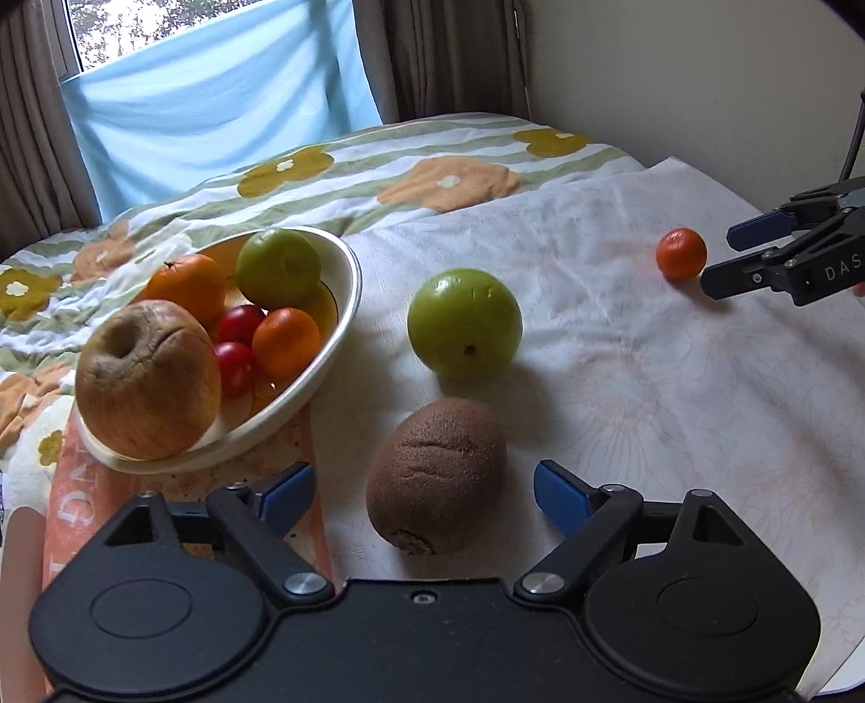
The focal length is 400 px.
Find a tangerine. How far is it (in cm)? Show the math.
Pixel: (286, 340)
Opposite edges: (262, 370), (309, 314)
Size in the image = sqrt((309 - 262)^2 + (370 - 314)^2) = 73 px
Physical size ≈ 3.7 cm
Distance = focal length * physical size / size in the image = 400 * 3.7 / 73 = 20.3 cm
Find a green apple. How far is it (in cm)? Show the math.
Pixel: (464, 316)
Opposite edges: (407, 331), (520, 314)
Size in the image = sqrt((520 - 407)^2 + (331 - 314)^2) = 114 px
Physical size ≈ 5.2 cm
Distance = focal length * physical size / size in the image = 400 * 5.2 / 114 = 18.2 cm
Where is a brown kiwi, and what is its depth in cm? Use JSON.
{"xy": [437, 477], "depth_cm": 12.2}
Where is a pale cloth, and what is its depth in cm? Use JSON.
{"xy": [638, 382], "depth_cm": 18.8}
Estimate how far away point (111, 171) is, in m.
1.016
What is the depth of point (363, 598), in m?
0.060
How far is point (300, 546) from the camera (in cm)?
15.4
